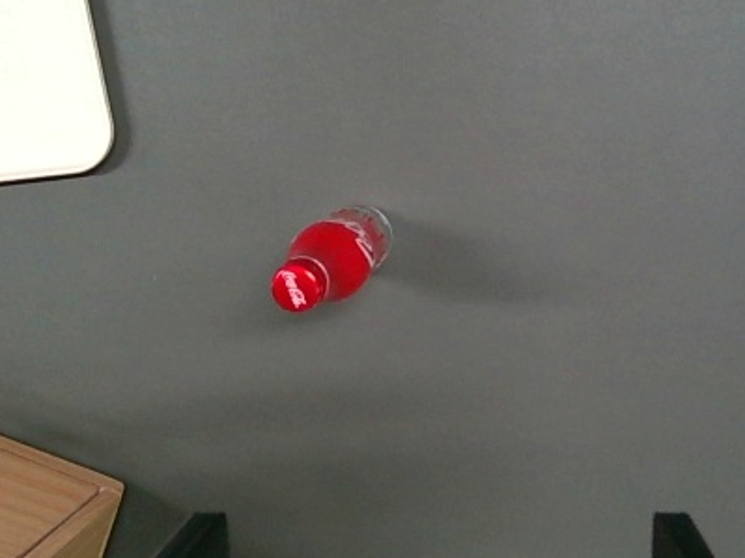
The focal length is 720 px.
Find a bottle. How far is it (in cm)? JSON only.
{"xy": [333, 256], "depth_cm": 43.1}
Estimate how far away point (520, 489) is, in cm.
61.7
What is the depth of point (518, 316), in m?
0.587
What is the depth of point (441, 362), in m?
0.596
